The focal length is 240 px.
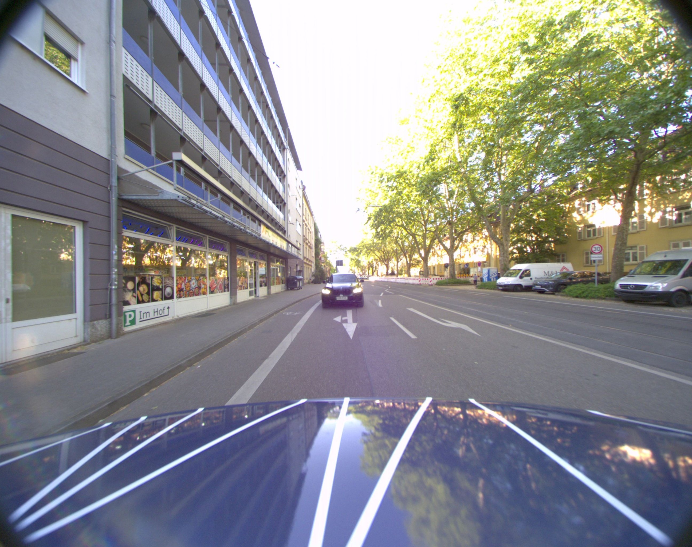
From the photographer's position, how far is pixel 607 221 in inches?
986

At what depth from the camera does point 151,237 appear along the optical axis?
26.0ft

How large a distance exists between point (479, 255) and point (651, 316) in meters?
41.8

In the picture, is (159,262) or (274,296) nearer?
(274,296)

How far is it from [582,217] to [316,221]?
1794 inches

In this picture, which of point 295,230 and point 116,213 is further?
point 295,230

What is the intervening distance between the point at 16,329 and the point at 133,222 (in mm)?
3295

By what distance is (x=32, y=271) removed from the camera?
4.11m

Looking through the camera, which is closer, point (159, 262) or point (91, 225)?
point (91, 225)

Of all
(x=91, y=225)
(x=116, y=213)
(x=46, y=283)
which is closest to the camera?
(x=46, y=283)

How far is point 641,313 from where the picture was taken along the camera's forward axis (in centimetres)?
937

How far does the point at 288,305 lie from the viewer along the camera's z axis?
13204 mm

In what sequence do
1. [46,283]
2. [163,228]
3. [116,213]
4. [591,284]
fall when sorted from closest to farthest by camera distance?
1. [46,283]
2. [116,213]
3. [163,228]
4. [591,284]

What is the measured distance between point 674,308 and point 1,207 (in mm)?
20585

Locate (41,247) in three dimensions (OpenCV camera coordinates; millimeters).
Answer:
(-5364, -499, 4261)

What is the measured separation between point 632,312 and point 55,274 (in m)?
17.8

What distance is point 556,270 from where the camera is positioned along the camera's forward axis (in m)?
19.8

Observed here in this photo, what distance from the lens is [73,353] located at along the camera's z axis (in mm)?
4614

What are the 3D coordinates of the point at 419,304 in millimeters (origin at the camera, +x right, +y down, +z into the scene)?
(3820, 1518, 12853)

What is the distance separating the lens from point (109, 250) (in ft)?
17.1

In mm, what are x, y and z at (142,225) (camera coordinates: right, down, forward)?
(-5579, -1370, 6622)

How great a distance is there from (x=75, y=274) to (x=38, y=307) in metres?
0.81

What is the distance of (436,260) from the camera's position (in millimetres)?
67047
